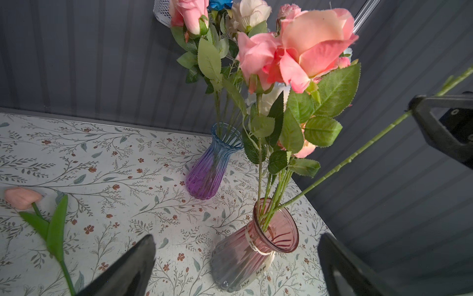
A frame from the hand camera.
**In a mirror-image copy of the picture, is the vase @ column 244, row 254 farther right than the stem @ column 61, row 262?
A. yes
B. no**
B. no

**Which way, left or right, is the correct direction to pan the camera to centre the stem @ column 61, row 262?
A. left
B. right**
A. left

